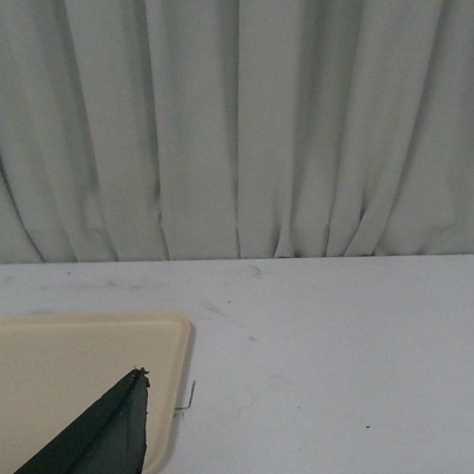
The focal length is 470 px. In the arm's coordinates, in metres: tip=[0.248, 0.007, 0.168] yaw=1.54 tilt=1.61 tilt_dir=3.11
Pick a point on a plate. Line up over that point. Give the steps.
Plate: at (35, 391)
Spot straight below the gripper: below the picture
Error right in the picture ≈ -0.251 m
Error up in the picture ≈ 0.263 m
Picture right, in the arm's axes = (cos(yaw), sin(yaw)) = (cos(1.54), sin(1.54)) = (0.031, 1.000)
Picture up, in the arm's axes = (-sin(yaw), cos(yaw)) = (-1.000, 0.031)
Move = error right * picture right + error up * picture up = -0.251 * (0.031, 1.000) + 0.263 * (-1.000, 0.031) = (-0.271, -0.243) m
Goal = tip + move = (0.248, 0.007) + (-0.271, -0.243) = (-0.023, -0.236) m
Distance to move = sqrt((-0.271)^2 + (-0.243)^2) = 0.364 m
Lined up to begin with (within 0.02 m)? 0.364 >= 0.02, so no
